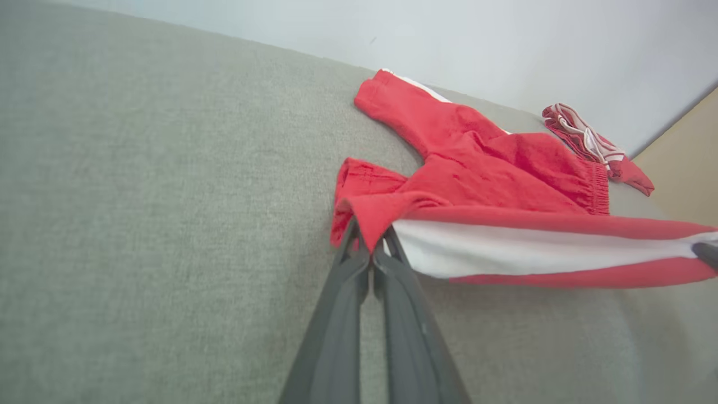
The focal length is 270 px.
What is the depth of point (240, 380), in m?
0.119
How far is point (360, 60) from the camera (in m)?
0.572
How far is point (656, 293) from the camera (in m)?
0.274
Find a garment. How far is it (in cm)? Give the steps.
Pixel: (564, 122)
Opposite edges: (546, 108), (649, 193)
Apparent size = √((649 - 546)² + (193 - 108)²) = 134 px
Actual size ≈ 23.2 cm
Distance from the camera = focal length × actual size / apparent size = 270 × 23.2 / 134 = 46.7 cm
